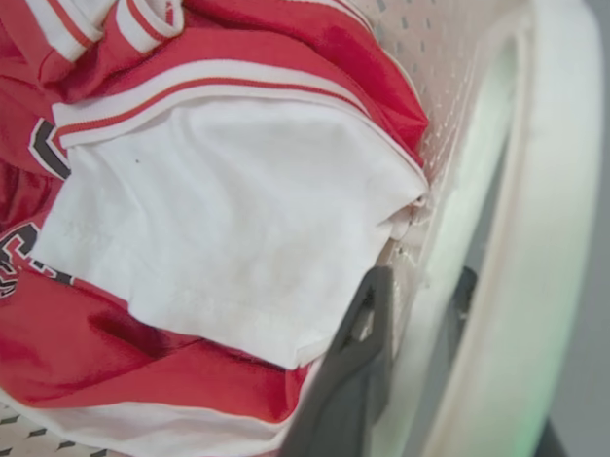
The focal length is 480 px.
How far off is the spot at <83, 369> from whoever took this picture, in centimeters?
22
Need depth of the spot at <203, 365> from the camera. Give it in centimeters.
21
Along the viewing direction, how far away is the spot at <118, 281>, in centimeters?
22
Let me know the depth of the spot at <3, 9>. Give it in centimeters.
24
